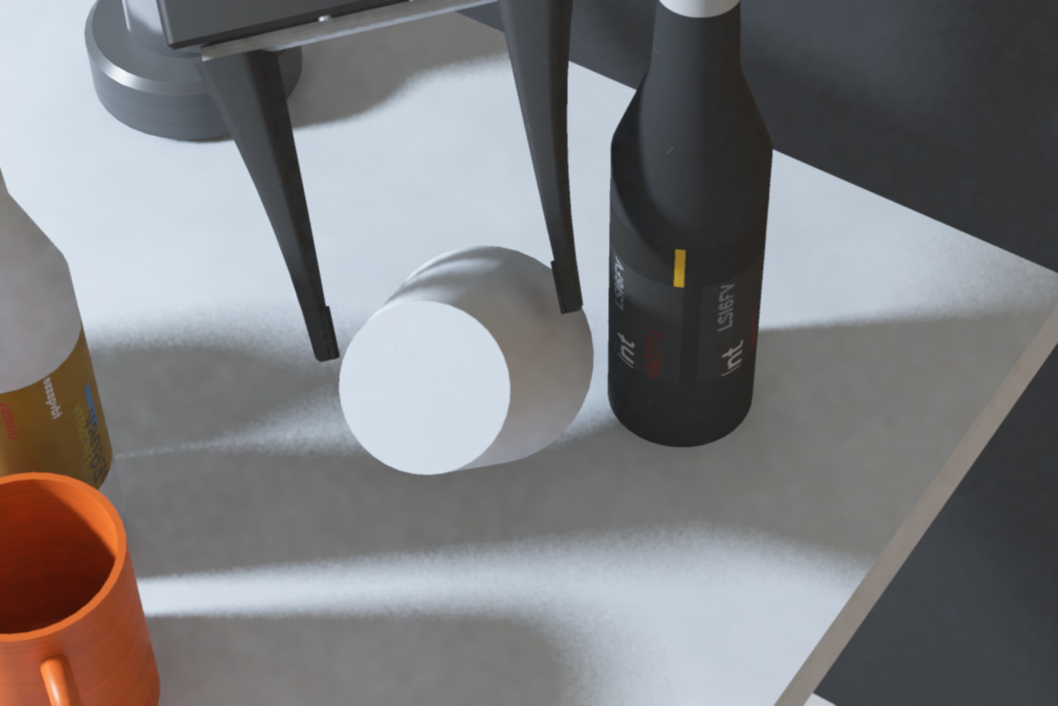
The z-distance from the camera to pixel column 821, row 564 is 92 centimeters.
The picture puts pixel column 606, row 407 at a depth of 98 centimeters.
For pixel column 772, row 192 versus the cup at column 467, row 364, closer to the camera is the cup at column 467, row 364.
The segment joining pixel column 606, row 407 and the cup at column 467, row 364 has a length of 17 centimeters.
The vector from pixel column 755, row 194 to pixel column 1007, row 660 has a length of 81 centimeters.
The distance from the camera to pixel column 603, row 217 exceeds that to pixel column 755, row 194 by 18 centimeters.
In this image, the depth of pixel column 1007, row 660 is roughly 160 centimeters.
